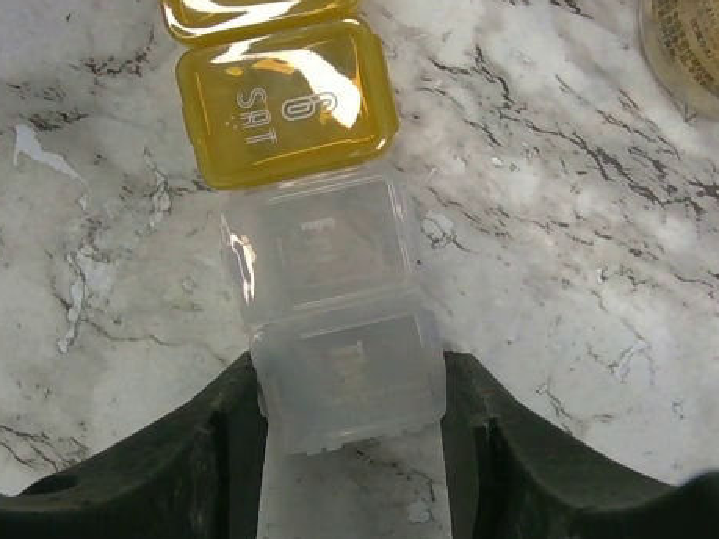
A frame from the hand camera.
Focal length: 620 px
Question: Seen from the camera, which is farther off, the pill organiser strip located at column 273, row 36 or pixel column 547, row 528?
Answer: pill organiser strip located at column 273, row 36

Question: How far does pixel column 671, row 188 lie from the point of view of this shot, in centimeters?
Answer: 15

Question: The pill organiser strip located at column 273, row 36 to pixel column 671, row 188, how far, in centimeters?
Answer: 10

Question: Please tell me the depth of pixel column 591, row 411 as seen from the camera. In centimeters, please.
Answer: 15

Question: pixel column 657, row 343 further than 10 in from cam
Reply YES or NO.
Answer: NO

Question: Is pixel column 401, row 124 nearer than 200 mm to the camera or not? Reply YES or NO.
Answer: YES

